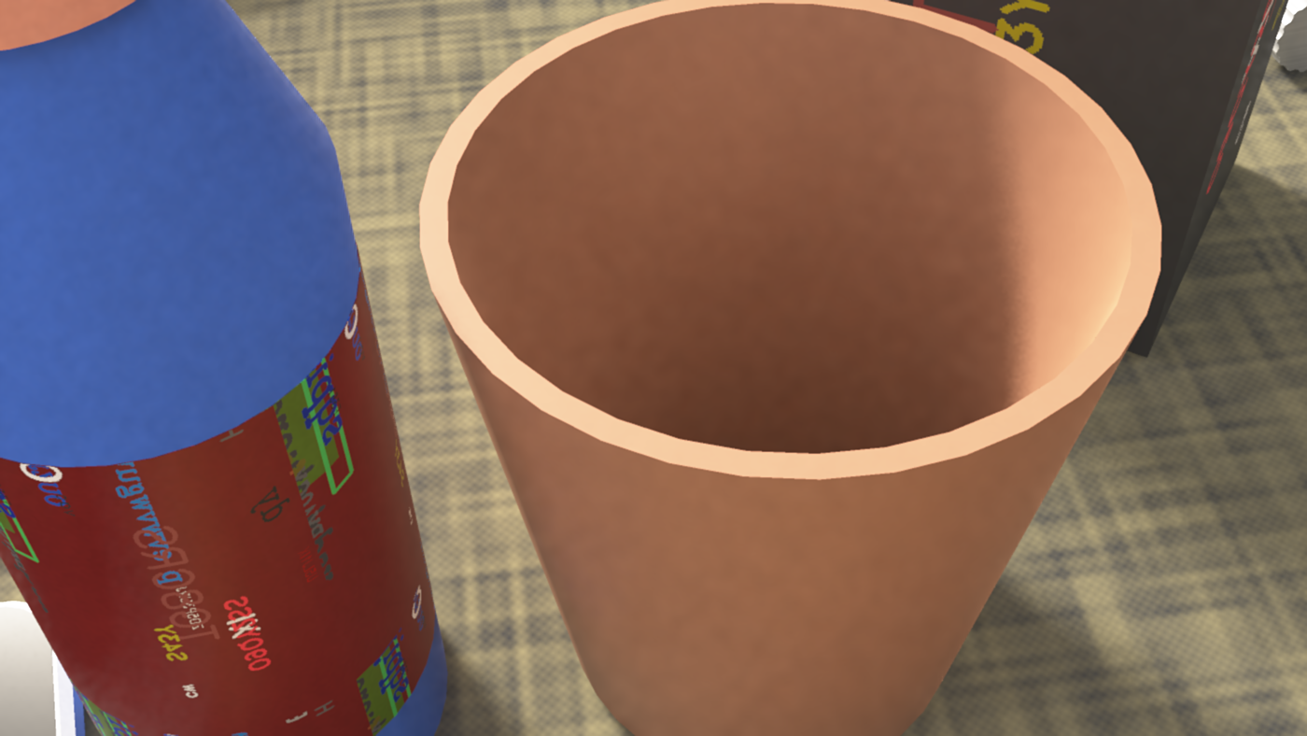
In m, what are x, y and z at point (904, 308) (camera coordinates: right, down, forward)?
(0.035, -0.008, 0.210)

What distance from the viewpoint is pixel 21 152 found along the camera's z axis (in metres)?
0.123

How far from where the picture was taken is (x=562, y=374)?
0.204 meters

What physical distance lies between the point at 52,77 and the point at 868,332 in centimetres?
12.4

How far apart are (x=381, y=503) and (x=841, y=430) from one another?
0.082 metres

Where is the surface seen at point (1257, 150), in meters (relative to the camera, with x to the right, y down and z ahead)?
(0.116, -0.042, 0.291)

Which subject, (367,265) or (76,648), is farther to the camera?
(367,265)

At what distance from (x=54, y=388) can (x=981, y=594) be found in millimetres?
105

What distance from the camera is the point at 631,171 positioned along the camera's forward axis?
19.9cm

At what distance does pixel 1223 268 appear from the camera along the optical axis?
0.883ft

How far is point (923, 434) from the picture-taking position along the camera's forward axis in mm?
216

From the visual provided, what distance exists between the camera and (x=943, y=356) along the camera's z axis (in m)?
0.207

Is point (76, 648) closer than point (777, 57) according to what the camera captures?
Yes

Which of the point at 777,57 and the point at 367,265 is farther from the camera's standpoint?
the point at 367,265

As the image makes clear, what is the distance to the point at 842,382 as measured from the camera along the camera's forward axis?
22.3 cm

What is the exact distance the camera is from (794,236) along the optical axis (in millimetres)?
210

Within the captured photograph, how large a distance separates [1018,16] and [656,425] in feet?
0.263
